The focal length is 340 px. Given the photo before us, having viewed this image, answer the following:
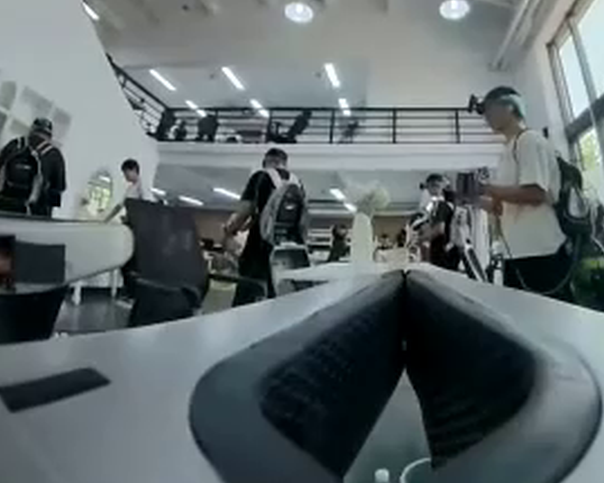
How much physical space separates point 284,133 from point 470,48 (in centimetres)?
419.8

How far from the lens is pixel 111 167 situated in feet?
14.23

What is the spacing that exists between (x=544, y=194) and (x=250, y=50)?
23.041 ft

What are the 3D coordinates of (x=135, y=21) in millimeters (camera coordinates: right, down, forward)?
(-4486, -4911, 7272)

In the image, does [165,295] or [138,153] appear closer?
[165,295]

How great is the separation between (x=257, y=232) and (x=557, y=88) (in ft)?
15.90

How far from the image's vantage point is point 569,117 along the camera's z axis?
375.1 centimetres

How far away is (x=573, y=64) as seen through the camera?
11.048 ft

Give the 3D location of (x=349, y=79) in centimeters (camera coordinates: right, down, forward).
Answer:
(90.2, -344.9, 678.2)

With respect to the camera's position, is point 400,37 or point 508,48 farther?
point 400,37

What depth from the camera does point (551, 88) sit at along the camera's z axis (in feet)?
12.64

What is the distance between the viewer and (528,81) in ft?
14.33

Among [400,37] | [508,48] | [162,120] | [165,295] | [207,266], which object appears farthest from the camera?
[162,120]

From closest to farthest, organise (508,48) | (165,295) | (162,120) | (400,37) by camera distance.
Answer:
(165,295), (508,48), (400,37), (162,120)

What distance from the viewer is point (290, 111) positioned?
6993 mm

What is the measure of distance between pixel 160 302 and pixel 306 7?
5237 millimetres

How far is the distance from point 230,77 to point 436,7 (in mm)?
4939

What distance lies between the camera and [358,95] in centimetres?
684.6

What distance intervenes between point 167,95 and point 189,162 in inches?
108.33

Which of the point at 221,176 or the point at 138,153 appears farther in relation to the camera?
the point at 221,176

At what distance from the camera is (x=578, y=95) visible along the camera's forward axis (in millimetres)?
3434

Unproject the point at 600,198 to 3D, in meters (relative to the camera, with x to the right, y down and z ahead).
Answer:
(3.780, -0.252, 3.339)

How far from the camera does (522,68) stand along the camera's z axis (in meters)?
4.53
